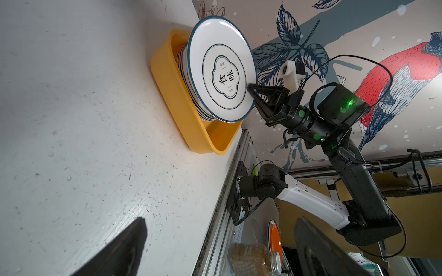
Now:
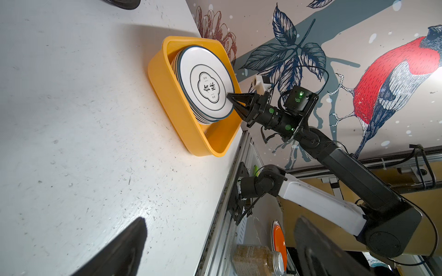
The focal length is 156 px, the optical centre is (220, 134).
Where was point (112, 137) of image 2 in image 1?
[113, 130]
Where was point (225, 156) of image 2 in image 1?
[225, 154]
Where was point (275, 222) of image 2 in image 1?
[271, 222]
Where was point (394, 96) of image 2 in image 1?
[394, 101]
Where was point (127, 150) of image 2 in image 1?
[128, 145]
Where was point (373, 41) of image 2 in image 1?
[376, 44]
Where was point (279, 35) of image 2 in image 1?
[283, 34]
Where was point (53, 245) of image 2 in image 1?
[50, 241]
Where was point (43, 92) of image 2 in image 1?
[42, 80]
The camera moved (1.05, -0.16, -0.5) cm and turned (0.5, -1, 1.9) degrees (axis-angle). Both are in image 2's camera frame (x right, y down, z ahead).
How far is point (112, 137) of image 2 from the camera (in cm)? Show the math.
In image 1: (113, 130)
Lens distortion: small
Corrected for the turn = (113, 130) rotated by (-0.5, 1, -1.9) degrees = (117, 135)
Disparity in x = 117 - 112 = 5 px, too small to triangulate
Depth by eye: about 22.8 cm
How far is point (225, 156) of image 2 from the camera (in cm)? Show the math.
In image 1: (225, 154)
Lens distortion: small
Corrected for the turn = (225, 154) rotated by (-0.5, 1, -1.9) degrees = (228, 155)
Disparity in x = 228 - 225 = 3 px, too small to triangulate
Depth by eye: about 51.0 cm
